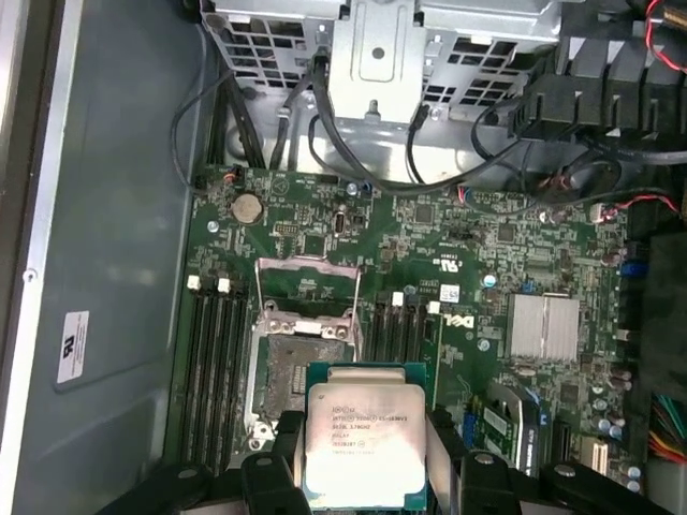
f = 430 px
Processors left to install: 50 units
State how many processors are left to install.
50 units

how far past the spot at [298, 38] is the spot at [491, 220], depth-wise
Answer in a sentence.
Depth difference is 5.2 cm.

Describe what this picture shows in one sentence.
A gripper holds a processor chip above the open socket of a green Dell motherboard inside a metal computer case.

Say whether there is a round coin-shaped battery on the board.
Yes, there is.

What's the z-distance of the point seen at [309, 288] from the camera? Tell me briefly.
Somewhere near 29.6 cm.

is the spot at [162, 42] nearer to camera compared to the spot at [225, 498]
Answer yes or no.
no

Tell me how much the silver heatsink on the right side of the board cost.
I can't tell its price from the photo.

